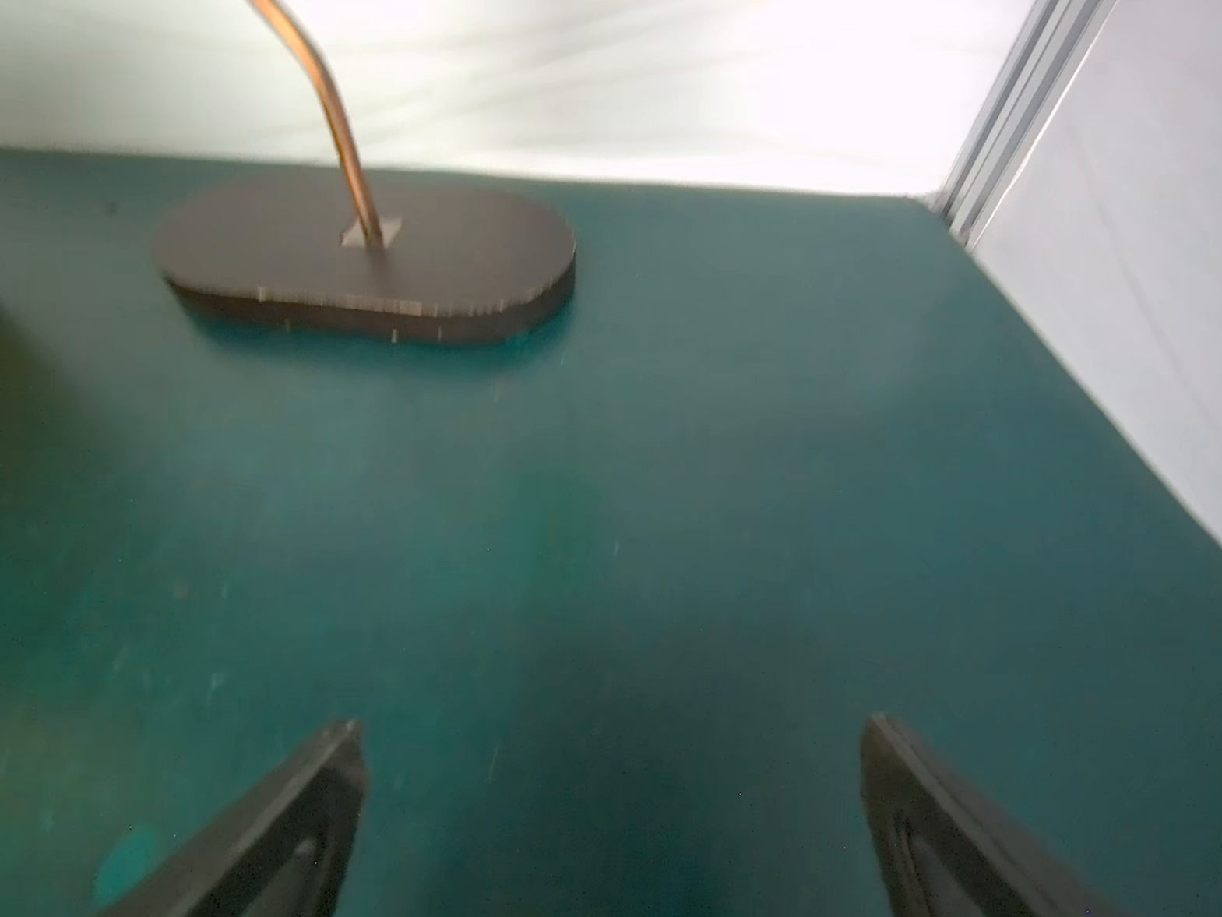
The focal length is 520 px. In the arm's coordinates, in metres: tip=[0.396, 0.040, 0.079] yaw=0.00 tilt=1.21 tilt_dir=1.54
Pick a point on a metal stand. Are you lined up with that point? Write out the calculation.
Metal stand: at (364, 258)
Going straight down, the gripper lands at: (582, 833)
Gap right in the picture ~ -0.122 m
Gap up in the picture ~ 0.230 m
Picture right, in the arm's axes = (cos(yaw), sin(yaw)) = (cos(0.00), sin(0.00)) = (1.000, 0.000)
Picture up, in the arm's axes = (-sin(yaw), cos(yaw)) = (0.000, 1.000)
Move = gap right * picture right + gap up * picture up = -0.122 * (1.000, 0.000) + 0.230 * (0.000, 1.000) = (-0.122, 0.230) m
Target = tip + move = (0.396, 0.040) + (-0.122, 0.230) = (0.274, 0.270) m
Length of the move = sqrt((-0.122)**2 + 0.230**2) = 0.260 m
Lined up (within 0.02 m)? 0.260 >= 0.02, so no
